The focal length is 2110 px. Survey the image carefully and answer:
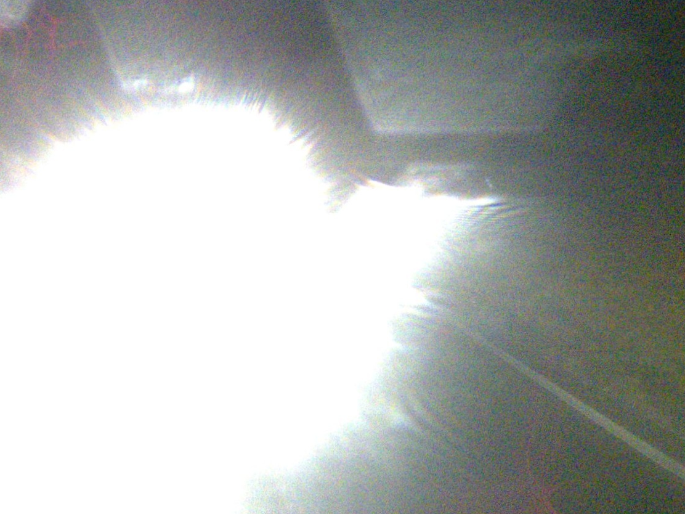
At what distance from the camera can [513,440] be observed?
13.8 m

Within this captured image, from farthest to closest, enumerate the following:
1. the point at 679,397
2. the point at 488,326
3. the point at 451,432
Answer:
the point at 488,326 → the point at 679,397 → the point at 451,432

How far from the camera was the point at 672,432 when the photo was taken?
14.4m

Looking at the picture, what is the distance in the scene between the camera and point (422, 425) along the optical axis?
48.4 ft

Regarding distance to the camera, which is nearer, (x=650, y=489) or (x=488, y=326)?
(x=650, y=489)

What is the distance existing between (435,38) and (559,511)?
58.7 m

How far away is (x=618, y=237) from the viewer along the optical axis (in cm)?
3671

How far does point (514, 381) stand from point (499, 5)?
4337 cm

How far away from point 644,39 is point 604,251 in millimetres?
4979

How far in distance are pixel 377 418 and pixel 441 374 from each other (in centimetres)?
336

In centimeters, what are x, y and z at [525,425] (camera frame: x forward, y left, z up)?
(1482, -128, -117)

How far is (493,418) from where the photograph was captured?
15.4 meters

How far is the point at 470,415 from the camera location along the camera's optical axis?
1554 cm

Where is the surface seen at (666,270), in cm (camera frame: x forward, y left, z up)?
(2829, -435, -18)

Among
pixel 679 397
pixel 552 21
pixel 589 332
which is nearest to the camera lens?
pixel 679 397

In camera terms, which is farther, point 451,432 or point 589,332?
point 589,332

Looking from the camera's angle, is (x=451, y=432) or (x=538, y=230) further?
(x=538, y=230)

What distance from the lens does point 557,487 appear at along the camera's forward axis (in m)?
11.5

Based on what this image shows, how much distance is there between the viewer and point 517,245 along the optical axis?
48.7 meters

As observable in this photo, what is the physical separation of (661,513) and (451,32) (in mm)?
58813

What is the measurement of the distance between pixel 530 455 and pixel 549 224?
34.9m

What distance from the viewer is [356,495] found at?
36.9 ft

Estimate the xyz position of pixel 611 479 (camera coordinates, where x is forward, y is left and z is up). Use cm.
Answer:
(1204, -153, -126)
